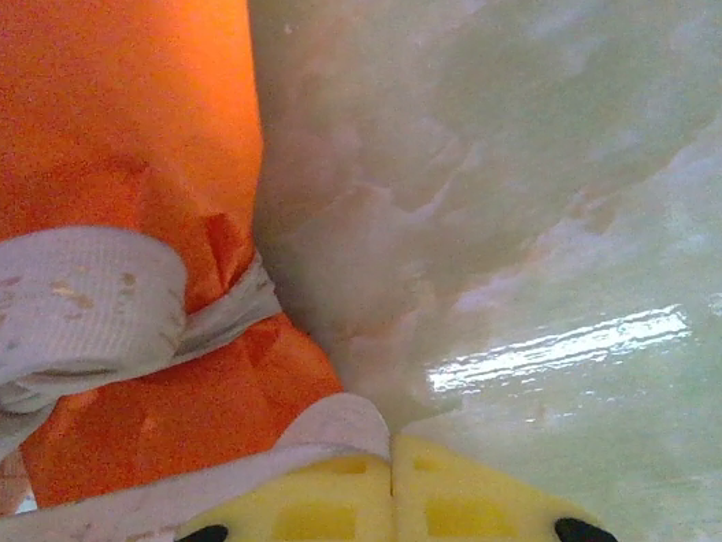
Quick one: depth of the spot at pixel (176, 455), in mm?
Somewhere near 98 mm.

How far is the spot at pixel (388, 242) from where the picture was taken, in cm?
That's 12 cm.

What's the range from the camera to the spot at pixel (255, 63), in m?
0.12 m from the camera.

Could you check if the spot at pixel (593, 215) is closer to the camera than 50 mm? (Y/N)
N.

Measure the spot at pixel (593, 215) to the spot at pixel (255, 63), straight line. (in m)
Around 0.08 m, point to point.

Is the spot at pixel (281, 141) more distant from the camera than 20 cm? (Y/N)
N.

